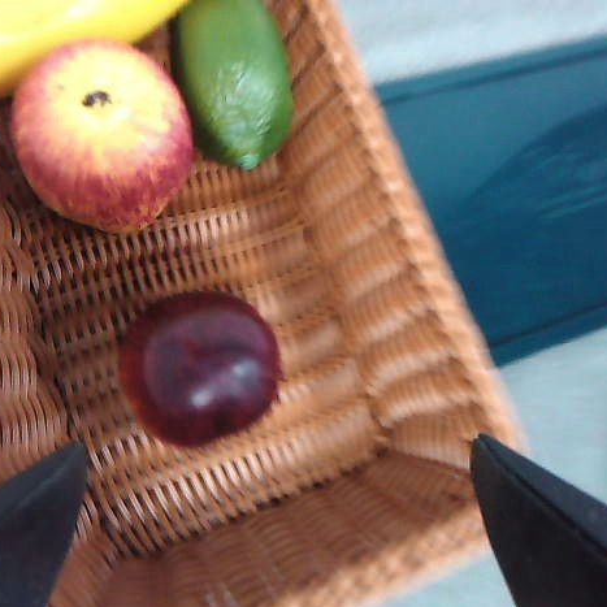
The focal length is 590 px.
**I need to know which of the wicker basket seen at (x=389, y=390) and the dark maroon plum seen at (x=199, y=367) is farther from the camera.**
wicker basket

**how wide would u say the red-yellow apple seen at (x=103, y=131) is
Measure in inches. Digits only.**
2.6

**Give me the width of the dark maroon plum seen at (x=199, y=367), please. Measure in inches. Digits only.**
2.4

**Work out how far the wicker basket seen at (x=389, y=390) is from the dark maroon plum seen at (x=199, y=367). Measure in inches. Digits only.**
3.8

